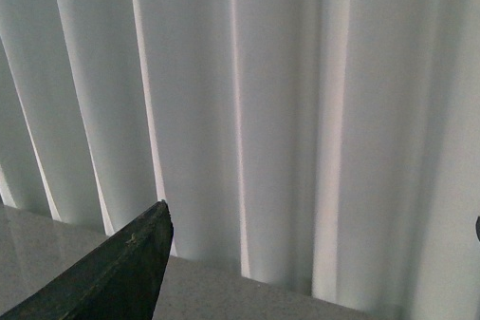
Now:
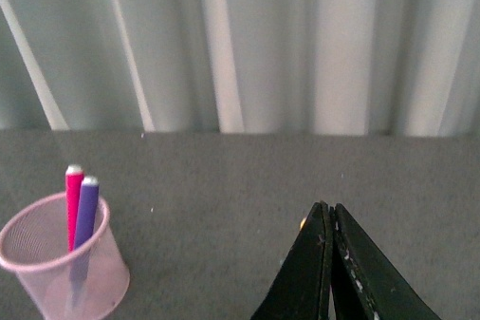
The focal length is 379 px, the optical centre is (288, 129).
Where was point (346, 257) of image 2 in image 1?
on the gripper
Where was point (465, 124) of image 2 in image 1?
out of view
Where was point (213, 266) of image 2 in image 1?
out of view
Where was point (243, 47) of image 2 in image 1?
[348, 236]
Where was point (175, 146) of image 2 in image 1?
[266, 310]
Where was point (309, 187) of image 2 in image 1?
out of view
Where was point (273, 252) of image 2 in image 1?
out of view
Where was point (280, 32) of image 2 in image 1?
[387, 226]
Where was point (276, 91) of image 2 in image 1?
[375, 278]
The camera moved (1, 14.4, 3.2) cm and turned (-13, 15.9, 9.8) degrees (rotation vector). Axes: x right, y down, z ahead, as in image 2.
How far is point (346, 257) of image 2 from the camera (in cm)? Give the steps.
Match in image 1: it moves with the camera, so can't triangulate
Estimated depth ≈ 7.6 cm
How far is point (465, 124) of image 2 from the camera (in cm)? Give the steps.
Match in image 1: out of view, so can't triangulate
Estimated depth ≈ 65.6 cm
